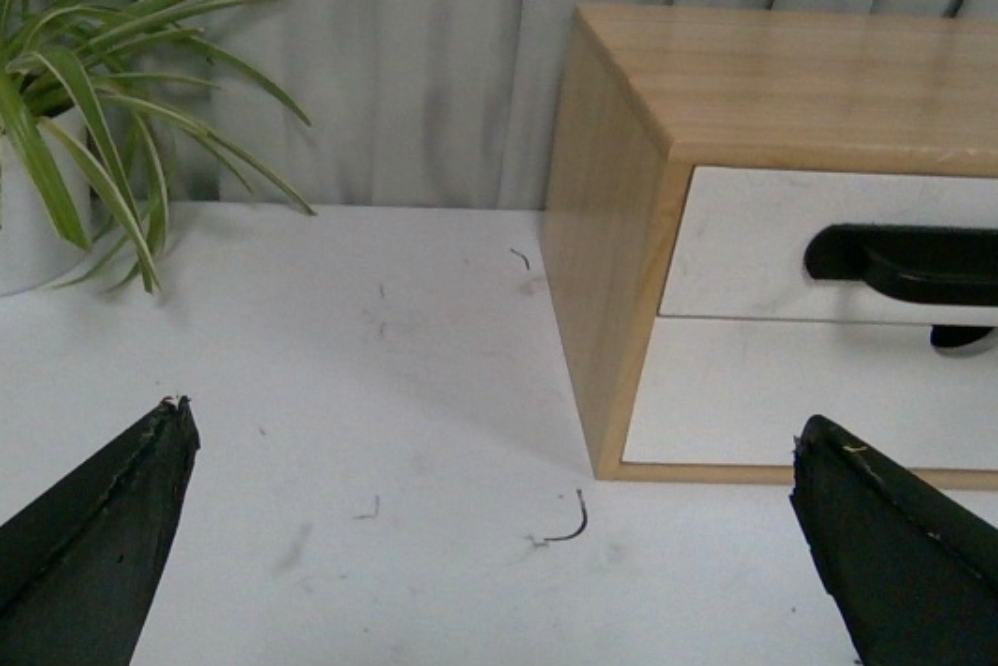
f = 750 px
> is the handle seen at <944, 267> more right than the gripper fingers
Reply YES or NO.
YES.
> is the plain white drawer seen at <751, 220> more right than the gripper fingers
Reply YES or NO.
YES.
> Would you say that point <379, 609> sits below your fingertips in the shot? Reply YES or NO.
YES.
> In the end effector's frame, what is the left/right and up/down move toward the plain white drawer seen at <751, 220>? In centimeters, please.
It's 14.3 centimeters right and 8.7 centimeters down.
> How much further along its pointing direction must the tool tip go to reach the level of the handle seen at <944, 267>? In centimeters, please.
Estimated 20.2 centimeters.
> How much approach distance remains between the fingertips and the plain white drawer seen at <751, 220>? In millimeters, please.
221 millimeters forward.
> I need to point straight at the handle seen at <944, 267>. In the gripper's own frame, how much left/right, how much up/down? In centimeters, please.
The gripper should go 22.4 centimeters right and 10.0 centimeters down.
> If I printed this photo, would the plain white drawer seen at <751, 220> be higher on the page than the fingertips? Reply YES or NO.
YES.
